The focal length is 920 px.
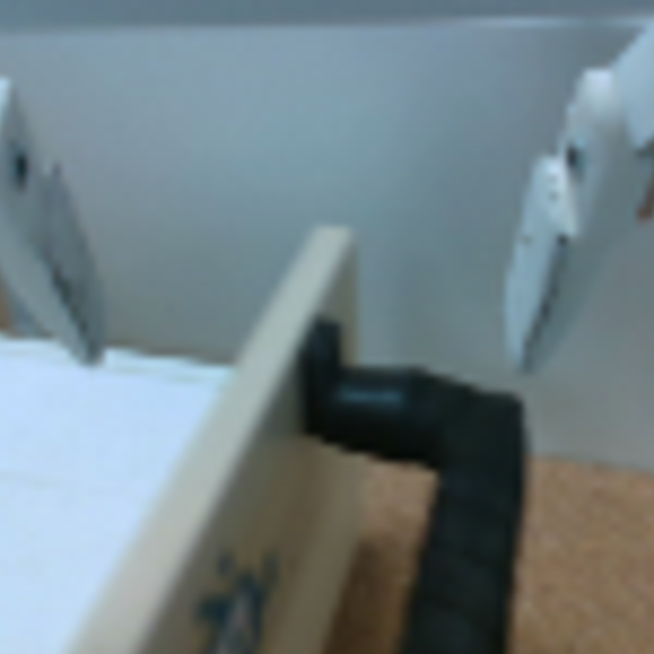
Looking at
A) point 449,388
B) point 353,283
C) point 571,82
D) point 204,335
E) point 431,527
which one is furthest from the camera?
point 204,335

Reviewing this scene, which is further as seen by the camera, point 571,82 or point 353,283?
point 571,82

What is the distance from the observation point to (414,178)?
0.459 meters

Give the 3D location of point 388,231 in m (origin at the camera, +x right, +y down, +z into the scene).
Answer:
(0.032, -0.050, 0.478)

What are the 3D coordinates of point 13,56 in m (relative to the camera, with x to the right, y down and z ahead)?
(-0.159, -0.137, 0.471)

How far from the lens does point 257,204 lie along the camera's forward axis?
1.599 feet

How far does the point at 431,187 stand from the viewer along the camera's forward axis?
459 millimetres

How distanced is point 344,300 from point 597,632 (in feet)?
0.724

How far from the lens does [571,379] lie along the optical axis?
500 mm

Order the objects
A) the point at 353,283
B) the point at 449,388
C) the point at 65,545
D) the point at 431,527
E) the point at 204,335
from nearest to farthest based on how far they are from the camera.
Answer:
the point at 431,527
the point at 449,388
the point at 65,545
the point at 353,283
the point at 204,335

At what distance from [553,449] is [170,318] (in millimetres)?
236

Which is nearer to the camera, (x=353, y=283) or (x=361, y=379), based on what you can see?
(x=361, y=379)

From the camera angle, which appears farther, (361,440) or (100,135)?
(100,135)

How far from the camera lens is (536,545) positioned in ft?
1.596

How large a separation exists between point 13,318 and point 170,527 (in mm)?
342

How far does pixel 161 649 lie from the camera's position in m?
0.228

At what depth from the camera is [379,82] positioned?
17.22 inches

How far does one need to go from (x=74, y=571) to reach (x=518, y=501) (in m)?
0.157

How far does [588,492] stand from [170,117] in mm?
306

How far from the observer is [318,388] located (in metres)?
0.307

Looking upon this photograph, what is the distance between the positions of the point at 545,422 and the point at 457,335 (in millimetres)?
74

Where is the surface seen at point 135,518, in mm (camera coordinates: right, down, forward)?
(-71, 72, 344)

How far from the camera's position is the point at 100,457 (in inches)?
14.54
